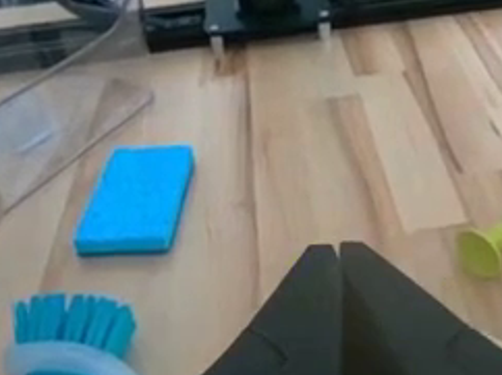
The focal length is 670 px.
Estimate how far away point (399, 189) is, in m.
0.460
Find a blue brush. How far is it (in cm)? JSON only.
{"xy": [69, 332], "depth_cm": 34.9}
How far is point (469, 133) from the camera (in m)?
0.503
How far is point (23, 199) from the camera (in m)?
0.502
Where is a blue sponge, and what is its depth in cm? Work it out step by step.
Pixel: (129, 218)
Opposite edges: (90, 200), (183, 200)
Size in pixels = 183 - 90 = 93 px
Physical size ≈ 6.6 cm
Distance = focal length * physical size / size in pixels = 670 * 6.6 / 93 = 47.5 cm
